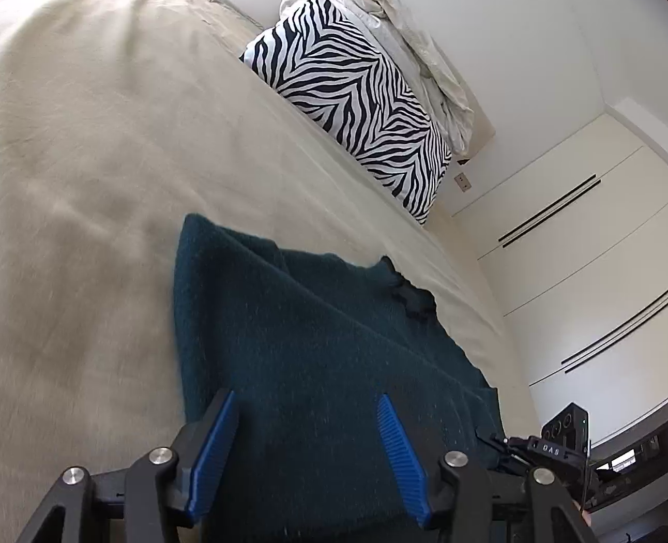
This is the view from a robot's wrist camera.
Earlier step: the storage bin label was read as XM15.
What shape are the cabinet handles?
Long, thin and straight

What's the camera's distance to the dark teal knitted sweater seen at <306, 328>? Measure in millimetres. Return JSON.
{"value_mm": 176}

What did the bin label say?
The bin label said XM15.

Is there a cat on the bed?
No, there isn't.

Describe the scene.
A dark teal garment lies on a beige-covered bed, with blue-padded gripper fingers in front of it. A black-and-white patterned pillow sits farther back, near white cabinets with long dark handles. Another gripper device is partly visible at the lower right.

